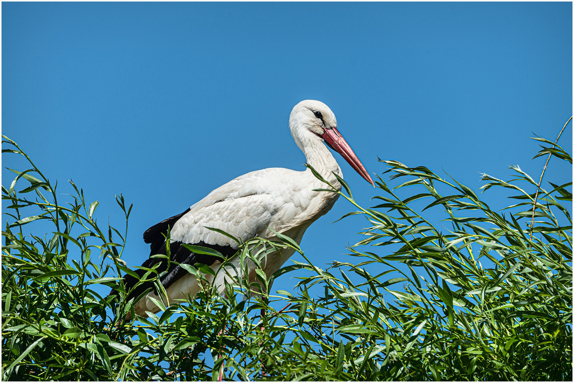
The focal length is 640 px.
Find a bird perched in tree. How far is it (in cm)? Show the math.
Pixel: (249, 212)
Edges: (127, 298), (344, 139)
Apparent span = √((344 - 127)² + (298 - 139)²) = 269 px
Real span ≈ 62.0 cm
Depth = focal length · real span / apparent span = 640 · 62.0 / 269 = 147.5 cm
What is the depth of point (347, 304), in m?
0.855
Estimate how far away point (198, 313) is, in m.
0.839
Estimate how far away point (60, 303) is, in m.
0.873
